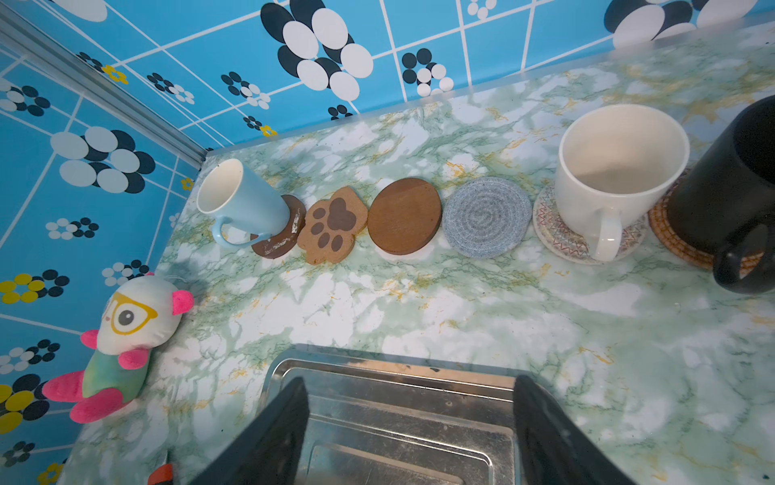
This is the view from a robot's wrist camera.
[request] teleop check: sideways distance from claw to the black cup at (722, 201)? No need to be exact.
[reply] right 25 centimeters
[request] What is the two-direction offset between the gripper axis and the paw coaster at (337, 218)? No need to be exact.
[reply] left 11 centimeters; down 8 centimeters
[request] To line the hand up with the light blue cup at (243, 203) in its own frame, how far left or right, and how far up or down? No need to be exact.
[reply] left 23 centimeters; down 4 centimeters
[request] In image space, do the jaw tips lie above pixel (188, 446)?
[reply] yes
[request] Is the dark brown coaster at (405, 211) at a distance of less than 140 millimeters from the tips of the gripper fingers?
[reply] no
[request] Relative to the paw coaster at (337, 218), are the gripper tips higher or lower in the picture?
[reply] lower
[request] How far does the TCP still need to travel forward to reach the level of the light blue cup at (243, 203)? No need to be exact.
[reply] 29 centimeters
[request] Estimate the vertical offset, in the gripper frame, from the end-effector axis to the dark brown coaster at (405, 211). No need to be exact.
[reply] down 5 centimeters
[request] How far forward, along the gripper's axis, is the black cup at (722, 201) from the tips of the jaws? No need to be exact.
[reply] 14 centimeters
